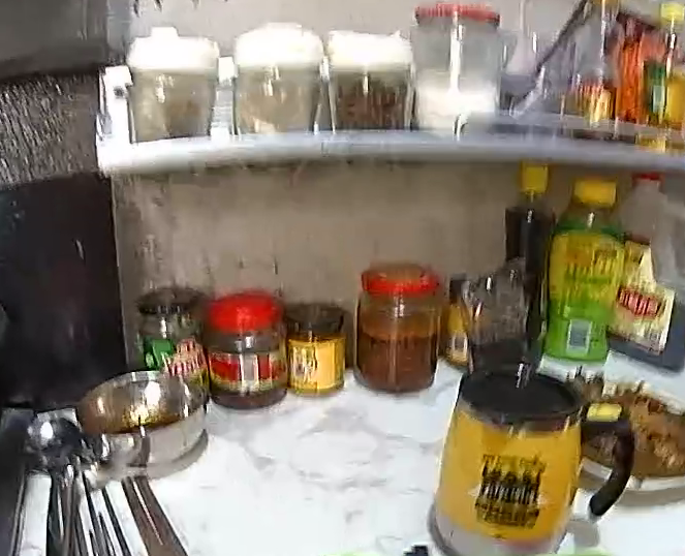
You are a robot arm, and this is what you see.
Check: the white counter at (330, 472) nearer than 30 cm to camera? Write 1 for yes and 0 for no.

0

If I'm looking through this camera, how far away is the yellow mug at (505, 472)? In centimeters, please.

38.9 cm

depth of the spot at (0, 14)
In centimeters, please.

51.2 cm

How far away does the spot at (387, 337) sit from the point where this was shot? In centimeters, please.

68.4 cm

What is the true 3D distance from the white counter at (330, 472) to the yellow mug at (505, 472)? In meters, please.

0.211 m

